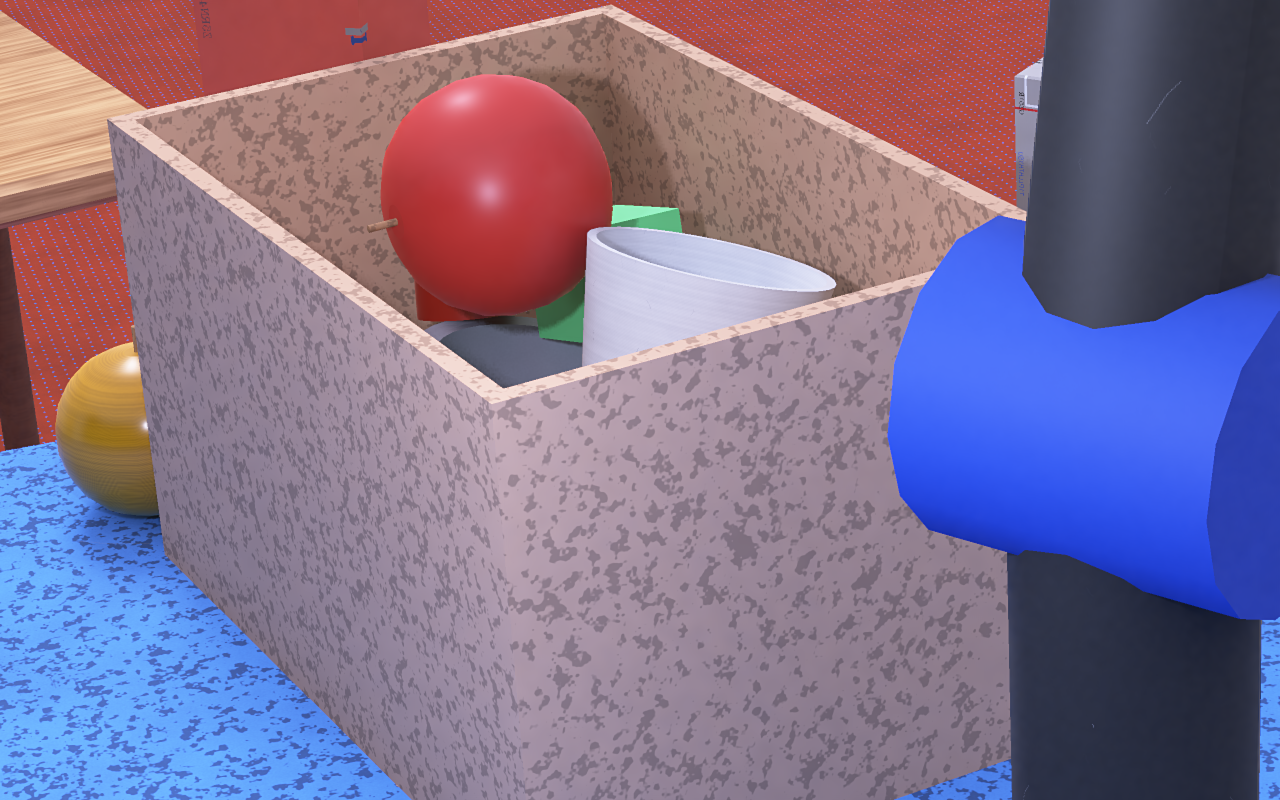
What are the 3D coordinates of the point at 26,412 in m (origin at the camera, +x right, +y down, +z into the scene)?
(-0.486, 0.010, 2.716)

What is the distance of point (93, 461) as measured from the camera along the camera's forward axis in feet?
4.141

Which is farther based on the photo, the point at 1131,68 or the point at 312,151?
the point at 312,151

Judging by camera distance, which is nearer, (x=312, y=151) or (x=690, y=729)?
(x=690, y=729)

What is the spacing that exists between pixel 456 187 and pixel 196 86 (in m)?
2.776

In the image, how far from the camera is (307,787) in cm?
110.1

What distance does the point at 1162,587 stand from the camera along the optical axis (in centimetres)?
84.5

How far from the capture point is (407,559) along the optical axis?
103.9 cm

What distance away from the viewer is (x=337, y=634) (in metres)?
1.114

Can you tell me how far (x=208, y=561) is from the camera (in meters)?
1.217

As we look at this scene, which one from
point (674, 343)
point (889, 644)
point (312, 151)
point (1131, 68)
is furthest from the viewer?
point (312, 151)

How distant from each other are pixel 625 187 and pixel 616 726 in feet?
1.082

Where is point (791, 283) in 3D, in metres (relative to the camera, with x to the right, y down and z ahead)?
(0.050, -0.039, 1.142)

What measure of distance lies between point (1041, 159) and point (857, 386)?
0.177 meters

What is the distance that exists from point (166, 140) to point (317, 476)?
169 millimetres

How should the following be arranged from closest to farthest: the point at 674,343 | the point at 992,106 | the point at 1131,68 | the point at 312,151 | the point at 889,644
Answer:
the point at 1131,68 → the point at 674,343 → the point at 889,644 → the point at 312,151 → the point at 992,106

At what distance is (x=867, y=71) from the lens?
12.280 ft

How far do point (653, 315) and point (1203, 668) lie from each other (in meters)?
0.275

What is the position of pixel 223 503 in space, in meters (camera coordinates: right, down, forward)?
(-0.144, 0.036, 1.185)

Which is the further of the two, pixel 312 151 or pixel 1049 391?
pixel 312 151

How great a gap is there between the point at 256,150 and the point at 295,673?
191 mm

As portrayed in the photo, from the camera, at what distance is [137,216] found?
1.190 m

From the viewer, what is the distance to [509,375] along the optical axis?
1.227m
